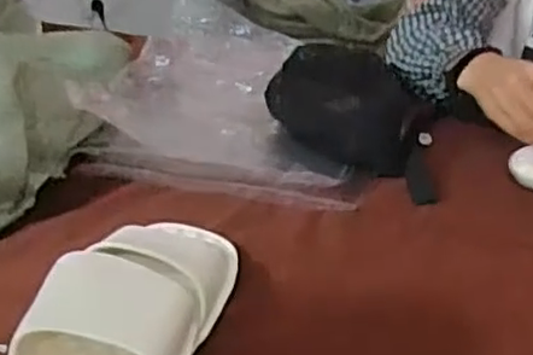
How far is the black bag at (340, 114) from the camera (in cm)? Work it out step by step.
Endpoints: (264, 97), (437, 188)
True size ≈ 20.9 cm
Size in the image = √((437 - 264)² + (188 - 97)²) = 195 px
Focal length ≈ 780 px
Distance from the camera = focal length × true size / size in the image = 780 × 20.9 / 195 = 83.6 cm
